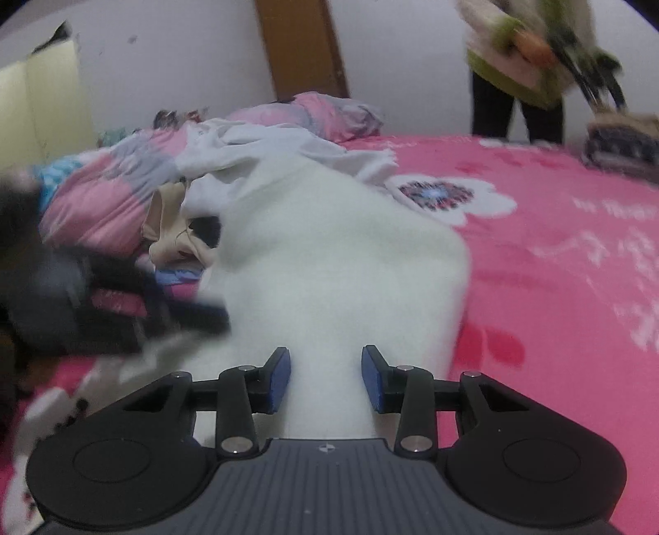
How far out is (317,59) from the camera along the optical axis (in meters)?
1.899

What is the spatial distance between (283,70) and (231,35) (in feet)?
1.881

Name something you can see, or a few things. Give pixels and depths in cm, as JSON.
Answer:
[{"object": "white fluffy garment", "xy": [329, 255], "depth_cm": 18.3}, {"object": "patterned quilt", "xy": [123, 185], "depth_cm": 42.5}, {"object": "pink bedspread", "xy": [555, 288], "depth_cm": 20.8}]

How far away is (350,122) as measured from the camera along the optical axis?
1.163m

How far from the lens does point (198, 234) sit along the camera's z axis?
1.168 feet

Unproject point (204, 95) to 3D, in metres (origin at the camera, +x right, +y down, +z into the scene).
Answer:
(-0.933, -1.415, 1.874)

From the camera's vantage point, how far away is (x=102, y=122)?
1435 mm

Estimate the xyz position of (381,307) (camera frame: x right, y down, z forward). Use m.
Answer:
(0.029, 0.013, 0.161)

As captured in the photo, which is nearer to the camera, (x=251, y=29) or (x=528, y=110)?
(x=528, y=110)

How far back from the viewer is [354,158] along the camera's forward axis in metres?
0.355

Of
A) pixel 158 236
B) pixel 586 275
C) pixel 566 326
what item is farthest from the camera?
pixel 158 236

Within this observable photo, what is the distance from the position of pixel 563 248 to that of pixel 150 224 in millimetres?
583

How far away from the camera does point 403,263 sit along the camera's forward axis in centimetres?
18.0

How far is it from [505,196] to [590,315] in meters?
0.280

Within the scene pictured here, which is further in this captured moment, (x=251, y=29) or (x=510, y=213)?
(x=251, y=29)

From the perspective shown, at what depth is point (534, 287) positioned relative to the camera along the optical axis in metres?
0.217

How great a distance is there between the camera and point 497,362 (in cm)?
17.0

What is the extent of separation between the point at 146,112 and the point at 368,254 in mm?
2258
